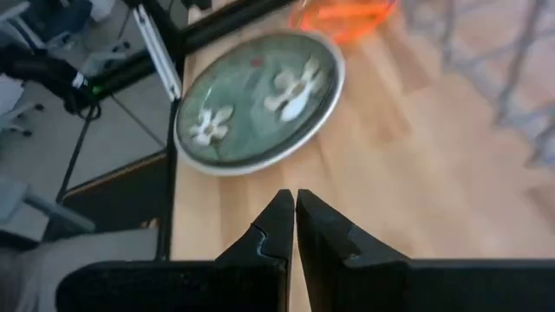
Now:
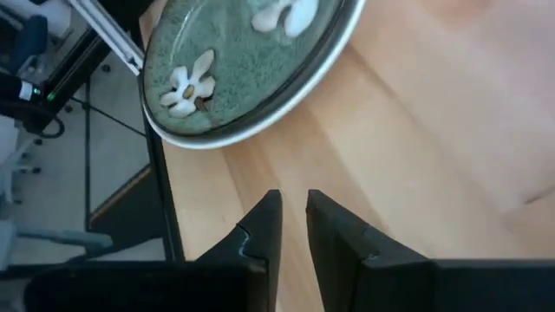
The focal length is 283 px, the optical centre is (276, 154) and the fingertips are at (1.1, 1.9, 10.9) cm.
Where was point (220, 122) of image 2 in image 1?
[224, 159]
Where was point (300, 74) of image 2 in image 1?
[282, 145]
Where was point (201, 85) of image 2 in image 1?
[218, 128]
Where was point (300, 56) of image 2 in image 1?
[285, 135]
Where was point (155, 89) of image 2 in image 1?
[187, 120]
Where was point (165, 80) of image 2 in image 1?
[194, 115]
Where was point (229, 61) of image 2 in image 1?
[241, 120]
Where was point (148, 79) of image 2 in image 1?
[183, 111]
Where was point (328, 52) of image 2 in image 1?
[304, 134]
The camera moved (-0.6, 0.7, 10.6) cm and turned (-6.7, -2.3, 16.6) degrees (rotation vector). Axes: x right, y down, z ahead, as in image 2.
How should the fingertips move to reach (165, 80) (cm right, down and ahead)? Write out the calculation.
In image 1: (194, 115)
Lens distortion: small
Without the rotation = (194, 115) rotated by (6.7, 2.3, -16.6) degrees = (192, 106)
Parallax in x = 192 − 165 = 27 px
Pixels from centre = 192 − 276 = -84 px
Depth = (focal length × move right − pixels from centre × move ahead) ÷ parallax = (283 × (-0.6) − (-84) × 10.6) ÷ 27 = (-169.8 − (-890.4)) ÷ 27 = 720.6 ÷ 27 = 26.7 cm
Right of the camera = (x − centre x) × depth ÷ focal length = (165 − 276) × 26.7 ÷ 283 = -10.5 cm
Down from the camera = (y − centre y) × depth ÷ focal length = (80 − 154) × 26.7 ÷ 283 = -7.0 cm
From the fingertips = (right, down, depth) − fingertips = (-10.5, -7.0, 26.7) − (1.1, 1.9, 10.9) = (-11.6, -8.9, 15.8) cm
Between the fingers? no
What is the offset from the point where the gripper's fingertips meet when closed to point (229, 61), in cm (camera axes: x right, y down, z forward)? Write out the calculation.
In image 1: (241, 120)
Lens distortion: small
Without the rotation = (241, 120) rotated by (6.7, 2.3, -16.6) degrees = (239, 97)
Parallax in y = 97 − 61 = 36 px
Pixels from centre = 97 − 154 = -57 px
Depth = (focal length × move down − pixels from centre × move ahead) ÷ parallax = (283 × 0.7 − (-57) × 10.6) ÷ 36 = (198.1 − (-604.2)) ÷ 36 = 802.3 ÷ 36 = 22.3 cm
Right of the camera = (x − centre x) × depth ÷ focal length = (229 − 276) × 22.3 ÷ 283 = -3.7 cm
Down from the camera = (y − centre y) × depth ÷ focal length = (61 − 154) × 22.3 ÷ 283 = -7.3 cm
From the fingertips = (right, down, depth) − fingertips = (-3.7, -7.3, 22.3) − (1.1, 1.9, 10.9) = (-4.8, -9.2, 11.4) cm
Between the fingers? no
